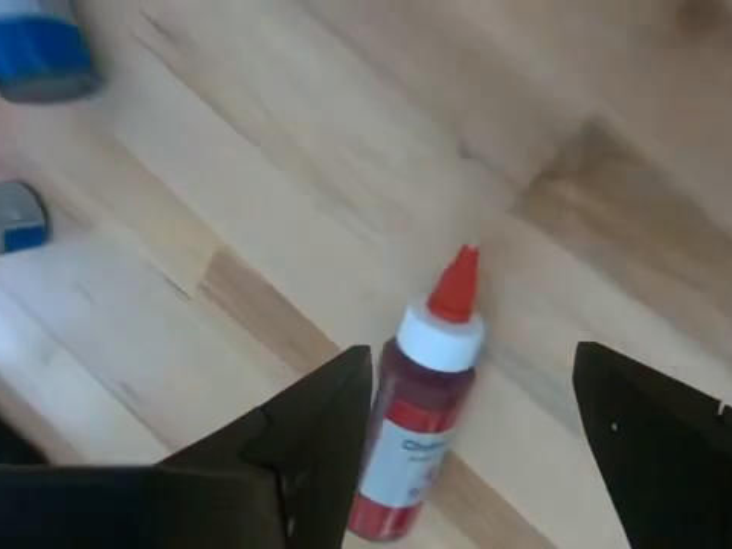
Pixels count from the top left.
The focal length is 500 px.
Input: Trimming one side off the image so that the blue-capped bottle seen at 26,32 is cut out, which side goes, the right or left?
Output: Left.
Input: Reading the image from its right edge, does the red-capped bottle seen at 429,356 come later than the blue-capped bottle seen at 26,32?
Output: No.
